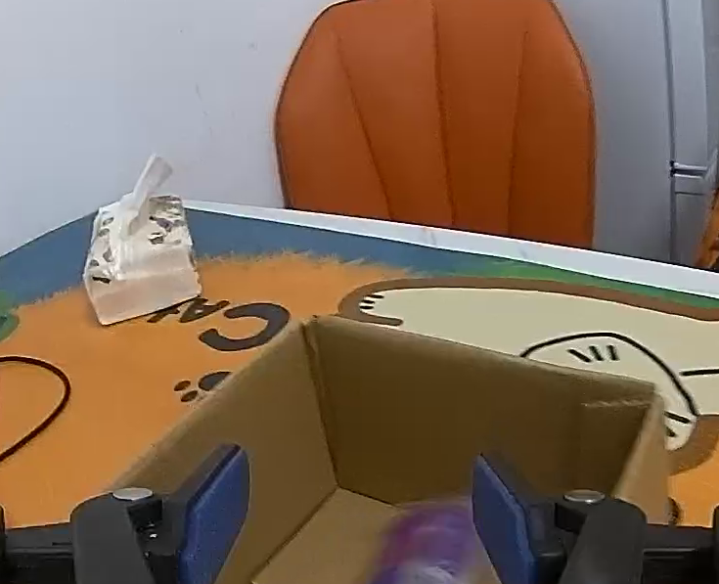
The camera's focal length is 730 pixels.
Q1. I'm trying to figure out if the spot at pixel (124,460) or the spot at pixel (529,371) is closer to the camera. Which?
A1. the spot at pixel (529,371)

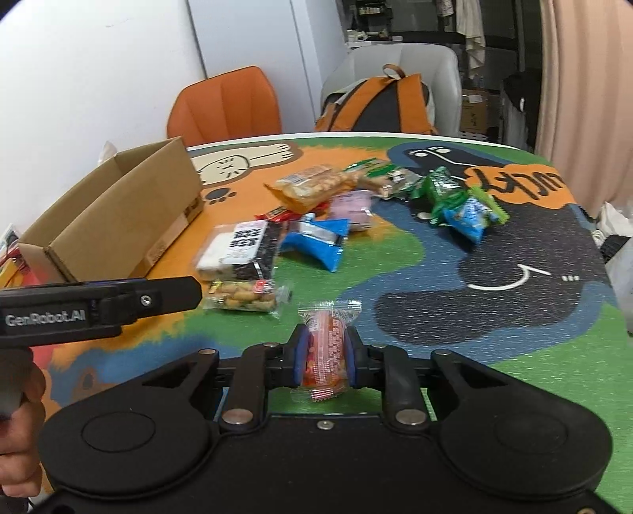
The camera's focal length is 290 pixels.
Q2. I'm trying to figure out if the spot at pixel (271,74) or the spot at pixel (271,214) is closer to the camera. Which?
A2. the spot at pixel (271,214)

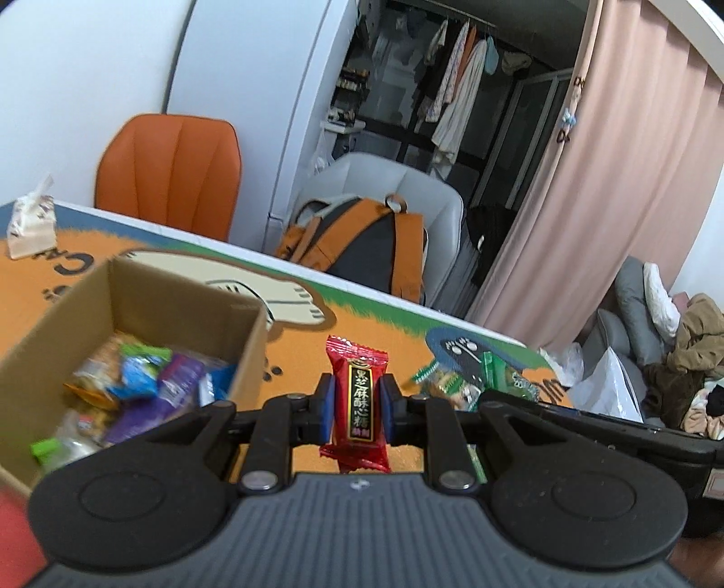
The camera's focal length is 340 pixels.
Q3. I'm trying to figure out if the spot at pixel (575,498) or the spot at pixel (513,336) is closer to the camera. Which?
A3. the spot at pixel (575,498)

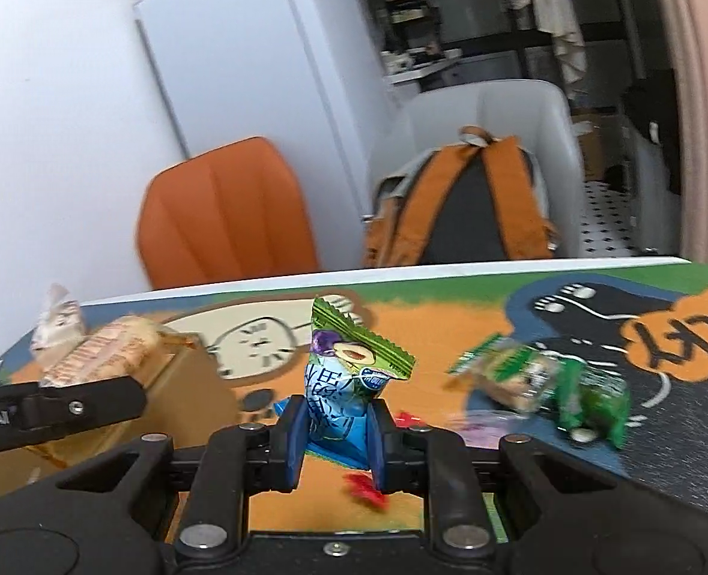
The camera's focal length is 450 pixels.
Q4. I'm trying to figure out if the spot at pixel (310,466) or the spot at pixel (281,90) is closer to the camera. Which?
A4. the spot at pixel (310,466)

